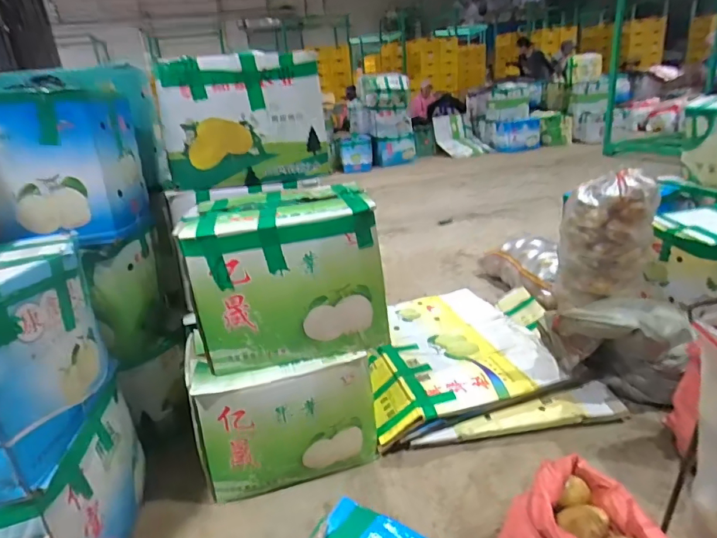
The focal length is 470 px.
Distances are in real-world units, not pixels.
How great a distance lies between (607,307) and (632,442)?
1.292 feet

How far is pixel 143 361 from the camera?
4.554 feet

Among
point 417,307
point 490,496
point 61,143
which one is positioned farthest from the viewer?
point 417,307

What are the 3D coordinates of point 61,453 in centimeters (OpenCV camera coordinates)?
(-56.9, 35.4, 89.3)

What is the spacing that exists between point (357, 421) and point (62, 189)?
934mm

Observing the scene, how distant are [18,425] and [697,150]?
105.03 inches

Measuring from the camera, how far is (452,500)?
1197 mm

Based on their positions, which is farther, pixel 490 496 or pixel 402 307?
pixel 402 307

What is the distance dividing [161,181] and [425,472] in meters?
1.214

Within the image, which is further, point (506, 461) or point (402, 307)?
point (402, 307)

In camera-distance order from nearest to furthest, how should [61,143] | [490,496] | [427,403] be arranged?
[61,143] → [490,496] → [427,403]

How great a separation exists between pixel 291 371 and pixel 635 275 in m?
1.387

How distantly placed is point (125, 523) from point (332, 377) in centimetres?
58.1

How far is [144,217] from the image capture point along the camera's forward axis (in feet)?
4.395

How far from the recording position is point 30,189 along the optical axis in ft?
3.619

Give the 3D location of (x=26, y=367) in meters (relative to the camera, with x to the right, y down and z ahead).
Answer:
(-0.588, 0.175, 0.826)

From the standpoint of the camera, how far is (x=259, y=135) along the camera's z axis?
1.315m

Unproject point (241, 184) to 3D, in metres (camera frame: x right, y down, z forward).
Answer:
(-0.341, -0.245, 1.361)

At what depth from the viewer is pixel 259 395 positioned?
1.085m

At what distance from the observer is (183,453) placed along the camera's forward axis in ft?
4.772

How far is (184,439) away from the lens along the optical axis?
146.0 centimetres

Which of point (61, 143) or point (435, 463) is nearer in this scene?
point (61, 143)

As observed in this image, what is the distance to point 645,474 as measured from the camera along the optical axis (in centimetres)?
121.3
